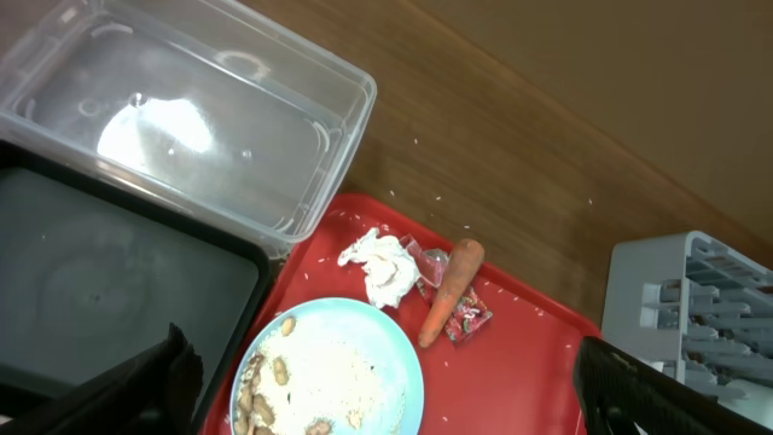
> Current distance from fingertips to the orange carrot at <465, 260> (centimeters)? A rough figure will do.
Approx. 35 cm
> Along the approach axis only, how far from the fingertips to the plate at <344, 318> (centimeters)? A rough figure will do.
Approx. 25 cm
> Left of the end effector or right of it, where's the plate at <344, 318>?
Left
> For alignment with the black tray at <85, 231>, what lateral step should the arm take (centimeters)? A rough figure will do.
28 cm to the left
> How far should I advance the hand so its fingertips are level with the black tray at <85, 231> (centimeters)? A rough figure will do.
Approx. 25 cm
